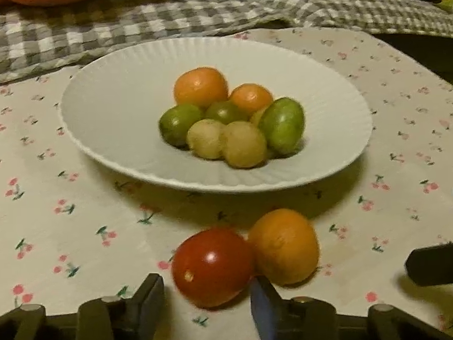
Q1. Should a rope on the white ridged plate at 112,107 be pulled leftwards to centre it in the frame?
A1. no

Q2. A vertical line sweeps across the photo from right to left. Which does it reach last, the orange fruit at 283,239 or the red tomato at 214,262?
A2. the red tomato

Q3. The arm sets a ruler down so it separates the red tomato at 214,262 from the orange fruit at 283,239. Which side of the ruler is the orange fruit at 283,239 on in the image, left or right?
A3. right

